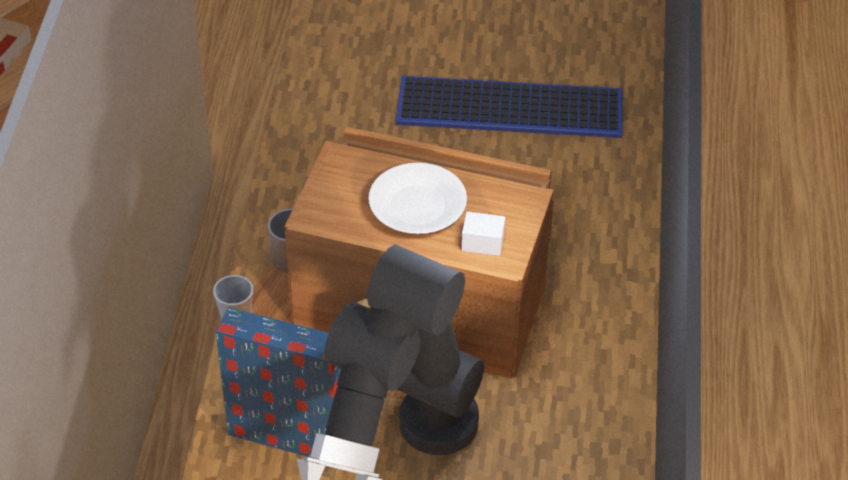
### Need the farther of the box @ 274,381 and the keyboard @ 510,106 from the camera.
the keyboard

### Need the farther of the surface at 552,22 and the cup @ 233,294 from the camera.
the surface at 552,22

### Need the farther of the surface at 571,86 and the surface at 315,413 from the camera.
the surface at 571,86

### Need the farther of the surface at 321,308 and the surface at 776,437 from the camera.
the surface at 776,437

